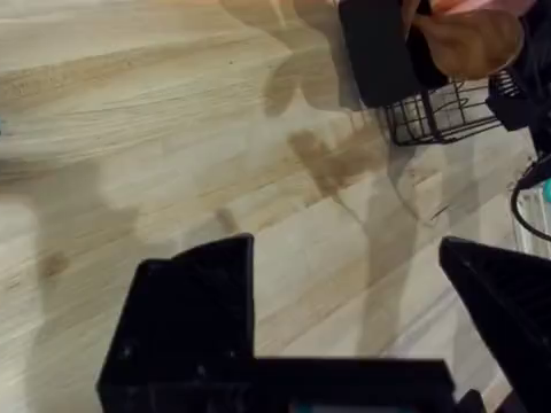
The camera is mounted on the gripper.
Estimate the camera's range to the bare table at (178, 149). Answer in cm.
43.7 cm.
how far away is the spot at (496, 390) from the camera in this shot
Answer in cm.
Roughly 71.8 cm from the viewpoint.
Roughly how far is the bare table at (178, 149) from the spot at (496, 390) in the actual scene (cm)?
Roughly 66.3 cm in a straight line.
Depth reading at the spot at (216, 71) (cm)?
Approximately 47.0 cm.
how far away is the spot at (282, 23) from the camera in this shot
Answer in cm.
Roughly 53.1 cm from the viewpoint.
